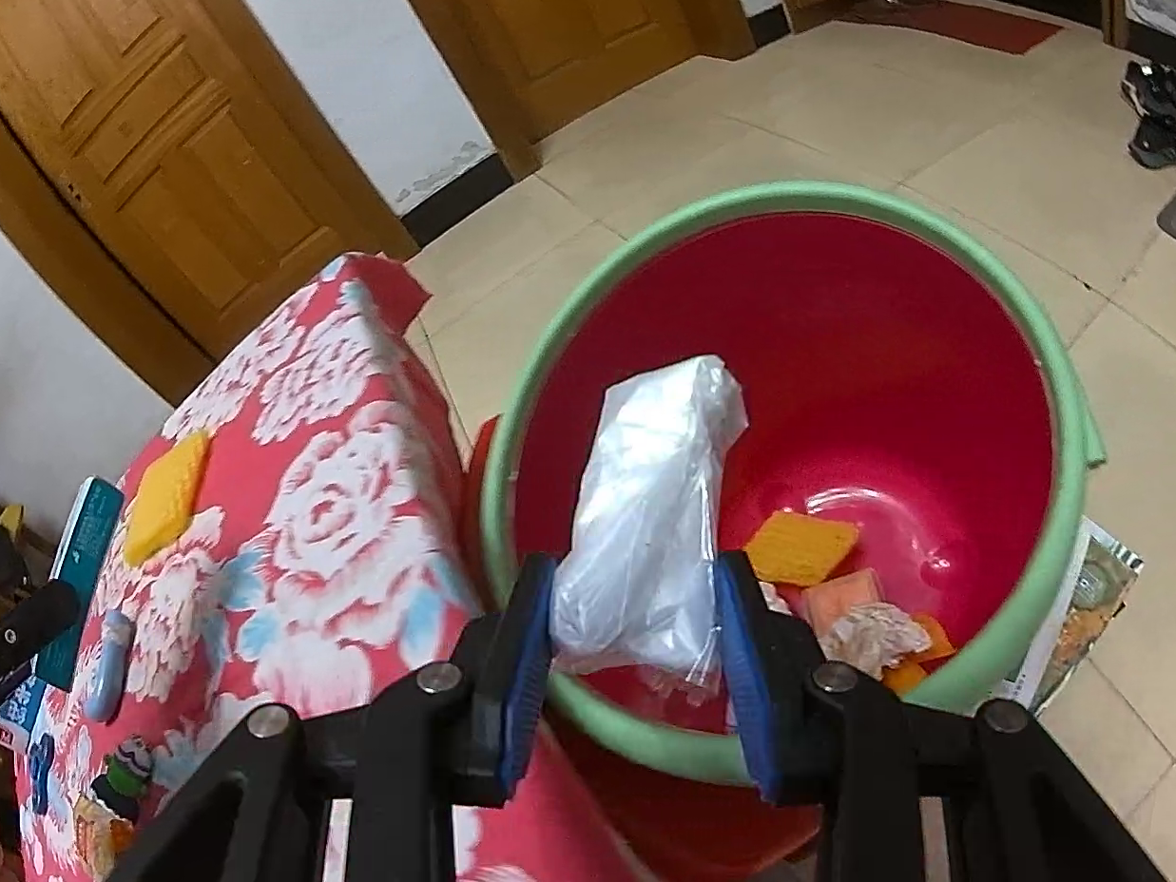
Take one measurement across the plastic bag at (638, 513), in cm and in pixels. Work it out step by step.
True span ≈ 2.9 cm
Endpoints: (577, 506), (714, 522)
Apparent span = √((714 − 577)² + (522 − 506)²) = 138 px
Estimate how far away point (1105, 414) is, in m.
0.614
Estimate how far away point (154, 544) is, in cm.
26.6
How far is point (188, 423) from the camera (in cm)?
35.9
